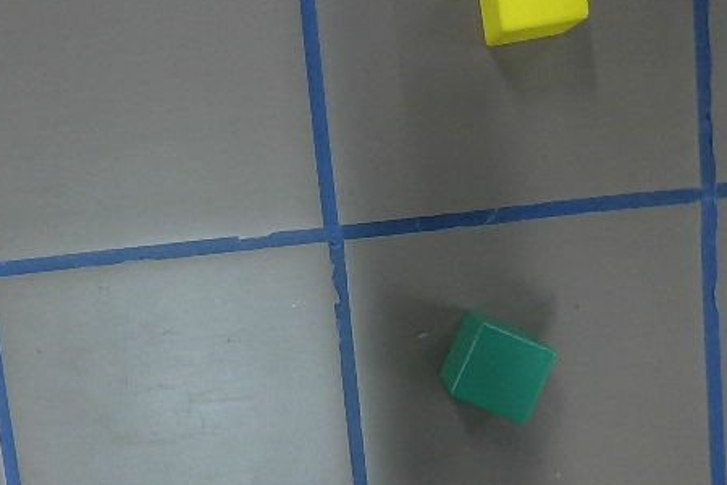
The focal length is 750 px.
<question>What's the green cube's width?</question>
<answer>0.058m</answer>
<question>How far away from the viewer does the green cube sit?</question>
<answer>0.449m</answer>
